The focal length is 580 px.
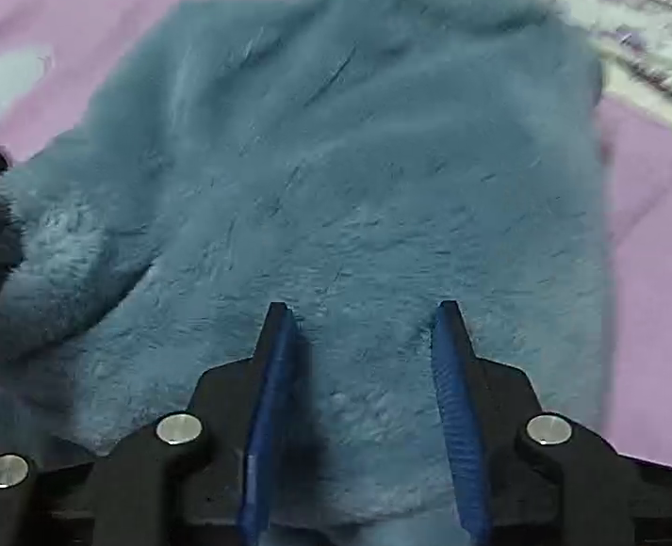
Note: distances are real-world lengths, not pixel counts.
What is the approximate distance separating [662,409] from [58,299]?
0.590 ft

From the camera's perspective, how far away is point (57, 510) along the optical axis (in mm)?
68

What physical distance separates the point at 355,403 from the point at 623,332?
0.123 m

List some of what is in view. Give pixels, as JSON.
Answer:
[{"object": "fleece garment", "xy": [360, 175]}]

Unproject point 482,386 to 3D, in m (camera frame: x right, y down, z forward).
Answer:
(0.023, 0.018, 0.089)

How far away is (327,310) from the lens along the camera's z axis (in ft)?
0.417

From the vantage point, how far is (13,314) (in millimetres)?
126

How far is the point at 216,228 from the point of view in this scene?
0.141m

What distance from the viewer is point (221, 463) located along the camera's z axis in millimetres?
76

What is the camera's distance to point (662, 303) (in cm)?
19.8

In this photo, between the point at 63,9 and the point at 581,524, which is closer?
the point at 581,524

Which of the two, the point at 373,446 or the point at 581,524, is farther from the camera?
the point at 373,446

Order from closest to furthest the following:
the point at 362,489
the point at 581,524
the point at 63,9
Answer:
the point at 581,524 < the point at 362,489 < the point at 63,9

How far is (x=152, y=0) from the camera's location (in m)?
0.473

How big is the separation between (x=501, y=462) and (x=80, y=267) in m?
0.105

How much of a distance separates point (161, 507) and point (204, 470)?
0.034ft

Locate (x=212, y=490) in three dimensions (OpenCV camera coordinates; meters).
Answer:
(-0.016, 0.029, 0.072)

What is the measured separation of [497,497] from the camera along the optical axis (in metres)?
0.070
